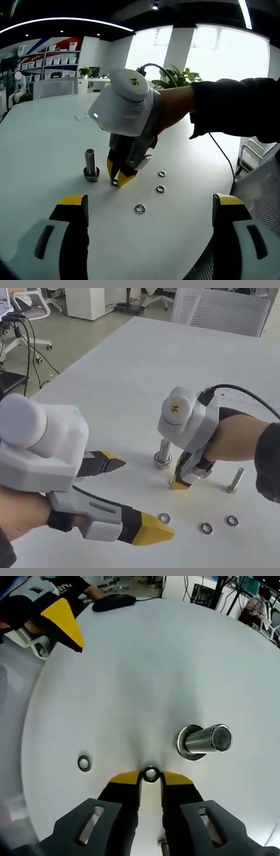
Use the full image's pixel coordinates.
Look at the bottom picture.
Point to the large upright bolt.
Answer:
(206, 739)

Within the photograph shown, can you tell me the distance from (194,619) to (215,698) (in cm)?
19.7

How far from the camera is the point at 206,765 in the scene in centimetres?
11.7

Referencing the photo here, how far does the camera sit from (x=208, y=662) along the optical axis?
155 millimetres

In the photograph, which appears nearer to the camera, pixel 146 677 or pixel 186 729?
pixel 186 729

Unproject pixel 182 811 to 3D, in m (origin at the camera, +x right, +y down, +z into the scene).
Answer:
(0.022, 0.052, 0.049)

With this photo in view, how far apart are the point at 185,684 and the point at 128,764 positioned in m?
0.116

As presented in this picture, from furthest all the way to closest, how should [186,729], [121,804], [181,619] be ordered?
[181,619]
[186,729]
[121,804]

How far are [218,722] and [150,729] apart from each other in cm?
8.4

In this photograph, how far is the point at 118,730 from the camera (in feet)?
0.436

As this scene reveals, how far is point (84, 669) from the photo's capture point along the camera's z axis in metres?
0.160

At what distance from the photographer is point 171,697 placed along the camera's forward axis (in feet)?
0.462

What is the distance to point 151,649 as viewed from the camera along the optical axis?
0.164 m

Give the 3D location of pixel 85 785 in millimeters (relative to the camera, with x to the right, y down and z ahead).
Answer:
(-63, 79, 117)

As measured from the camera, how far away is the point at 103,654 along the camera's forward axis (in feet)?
0.543

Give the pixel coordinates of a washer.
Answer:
(151, 774)

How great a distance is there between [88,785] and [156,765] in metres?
0.082

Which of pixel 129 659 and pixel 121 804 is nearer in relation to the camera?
pixel 121 804

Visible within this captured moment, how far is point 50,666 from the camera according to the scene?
17.2 cm
